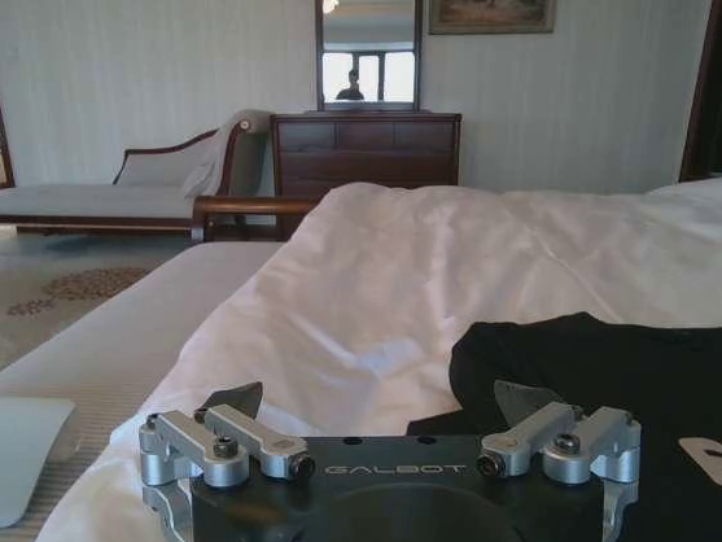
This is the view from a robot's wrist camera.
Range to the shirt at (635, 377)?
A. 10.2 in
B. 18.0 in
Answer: B
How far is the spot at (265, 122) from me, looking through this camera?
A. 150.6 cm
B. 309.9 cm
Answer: B
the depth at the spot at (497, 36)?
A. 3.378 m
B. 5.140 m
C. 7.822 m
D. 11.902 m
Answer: A
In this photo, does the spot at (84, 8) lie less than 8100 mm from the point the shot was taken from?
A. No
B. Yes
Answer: B
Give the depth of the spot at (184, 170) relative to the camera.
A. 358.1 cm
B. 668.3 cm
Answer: A
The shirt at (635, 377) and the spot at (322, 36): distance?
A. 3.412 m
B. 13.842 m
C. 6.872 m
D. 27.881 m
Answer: A
